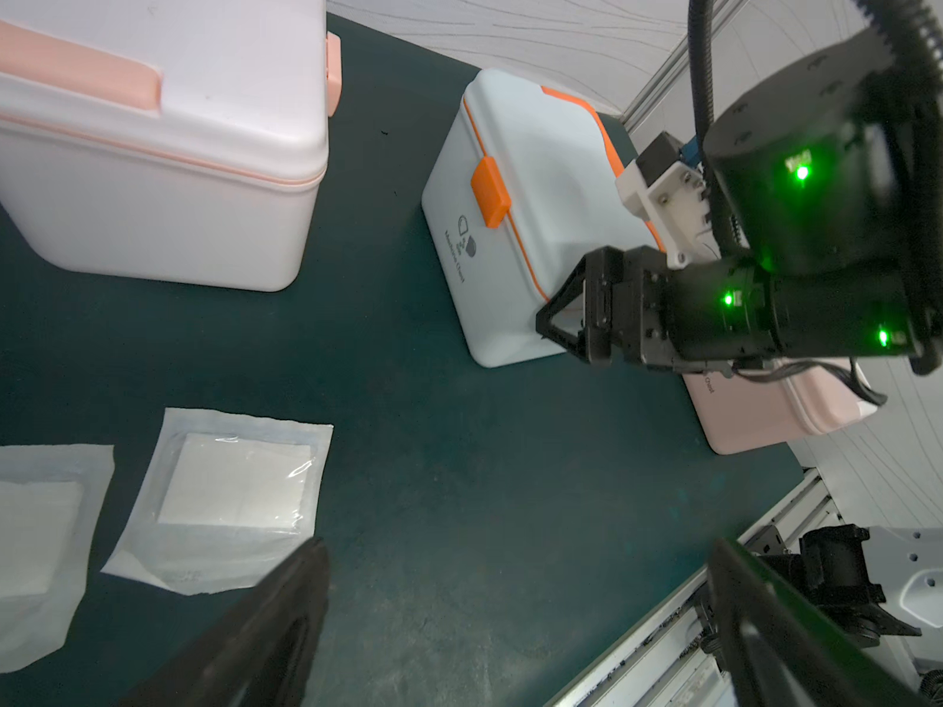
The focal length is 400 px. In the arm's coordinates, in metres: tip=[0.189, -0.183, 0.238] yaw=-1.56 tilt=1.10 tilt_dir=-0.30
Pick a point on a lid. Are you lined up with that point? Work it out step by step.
Lid: at (195, 82)
Spot straight below the gripper: (341, 587)
Offset right in the picture ≈ -0.132 m
Offset up in the picture ≈ 0.183 m
Picture right, in the arm's axes = (cos(yaw), sin(yaw)) = (cos(-1.56), sin(-1.56)) = (0.011, -1.000)
Picture up, in the arm's axes = (-sin(yaw), cos(yaw)) = (1.000, 0.011)
Move = offset right × picture right + offset up × picture up = -0.132 × (0.011, -1.000) + 0.183 × (1.000, 0.011) = (0.182, 0.134) m
Target = tip + move = (0.189, -0.183) + (0.182, 0.134) = (0.371, -0.049) m
Length of the move = √(0.182² + 0.134²) = 0.226 m
Lined up (within 0.02 m)? 0.226 ≥ 0.02, so no
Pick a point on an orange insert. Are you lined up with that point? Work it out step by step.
Orange insert: at (486, 182)
Spot straight below the gripper: (341, 587)
Offset right in the picture ≈ 0.030 m
Offset up in the picture ≈ 0.256 m
Picture right, in the arm's axes = (cos(yaw), sin(yaw)) = (cos(-1.56), sin(-1.56)) = (0.011, -1.000)
Picture up, in the arm's axes = (-sin(yaw), cos(yaw)) = (1.000, 0.011)
Move = offset right × picture right + offset up × picture up = 0.030 × (0.011, -1.000) + 0.256 × (1.000, 0.011) = (0.256, -0.027) m
Target = tip + move = (0.189, -0.183) + (0.256, -0.027) = (0.445, -0.210) m
Length of the move = √(0.256² + (-0.027)²) = 0.257 m
Lined up (within 0.02 m)? 0.257 ≥ 0.02, so no
